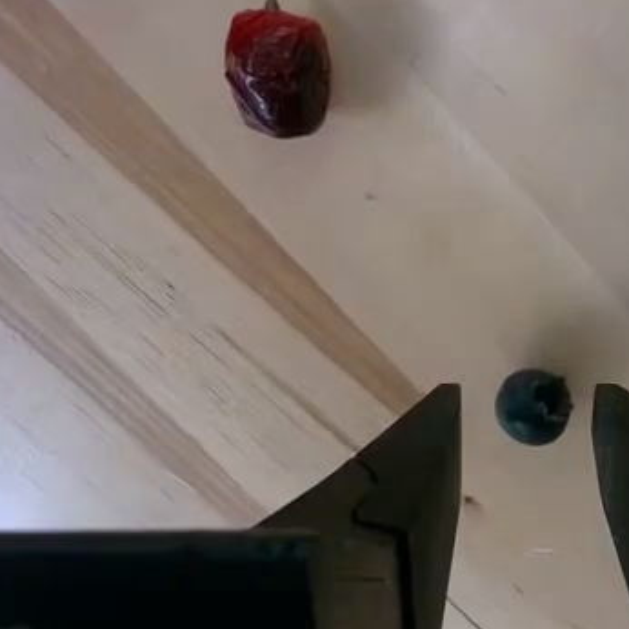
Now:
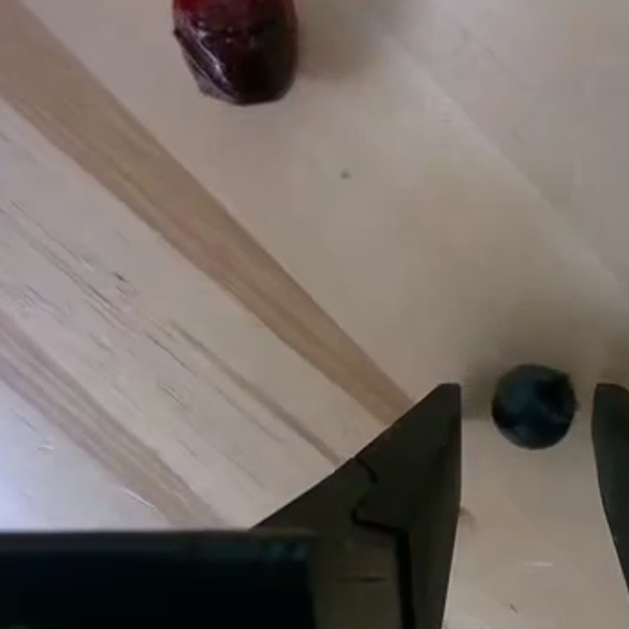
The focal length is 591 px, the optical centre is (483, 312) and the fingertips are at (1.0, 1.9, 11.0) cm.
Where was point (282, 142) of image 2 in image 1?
[315, 168]
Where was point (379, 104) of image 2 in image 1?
[403, 135]
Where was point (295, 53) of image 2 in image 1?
[329, 92]
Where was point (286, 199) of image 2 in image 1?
[317, 218]
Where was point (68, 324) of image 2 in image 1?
[122, 325]
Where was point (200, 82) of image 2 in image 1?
[246, 118]
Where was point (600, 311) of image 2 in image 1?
[595, 317]
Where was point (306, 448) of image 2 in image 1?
[328, 438]
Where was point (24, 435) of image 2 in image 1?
[82, 423]
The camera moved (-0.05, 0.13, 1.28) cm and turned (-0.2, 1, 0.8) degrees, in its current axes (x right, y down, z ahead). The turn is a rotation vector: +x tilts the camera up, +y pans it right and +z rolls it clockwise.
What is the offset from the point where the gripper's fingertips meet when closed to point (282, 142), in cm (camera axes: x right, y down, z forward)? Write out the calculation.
Same point in image 1: (315, 168)
Lens distortion: small
Without the rotation = (315, 168) rotated by (0.2, -1, -0.8) degrees = (302, 168)
Parallax in y = 168 - 142 = 26 px
Pixels from centre = 168 - 312 = -144 px
Depth = (focal length × move down - pixels from centre × move ahead) / parallax = (591 × 0.13 - (-144) × 1.28) / 26 = (76.83 - (-184.32)) / 26 = 261.15 / 26 = 10.0 cm
Right of the camera = (x - centre x) × depth / focal length = (282 - 483) × 10.0 / 591 = -3.4 cm
Down from the camera = (y - centre y) × depth / focal length = (142 - 312) × 10.0 / 591 = -2.9 cm
Offset = (right, down, depth) - fingertips = (-3.4, -2.9, 10.0) - (1.0, 1.9, 11.0) = (-4.4, -4.8, -1.0) cm
Between the fingers? no
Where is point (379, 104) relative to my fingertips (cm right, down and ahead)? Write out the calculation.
Same point in image 1: (403, 135)
Lens distortion: small
Without the rotation = (403, 135) rotated by (0.2, -1, -0.8) degrees = (390, 134)
Parallax in y = 134 - 104 = 30 px
Pixels from centre = 134 - 312 = -178 px
Depth = (focal length × move down - pixels from centre × move ahead) / parallax = (591 × 0.13 - (-178) × 1.28) / 30 = (76.83 - (-227.84)) / 30 = 304.67 / 30 = 10.2 cm
Right of the camera = (x - centre x) × depth / focal length = (379 - 483) × 10.2 / 591 = -1.8 cm
Down from the camera = (y - centre y) × depth / focal length = (104 - 312) × 10.2 / 591 = -3.6 cm
Offset = (right, down, depth) - fingertips = (-1.8, -3.6, 10.2) - (1.0, 1.9, 11.0) = (-2.8, -5.5, -0.8) cm
Between the fingers? no
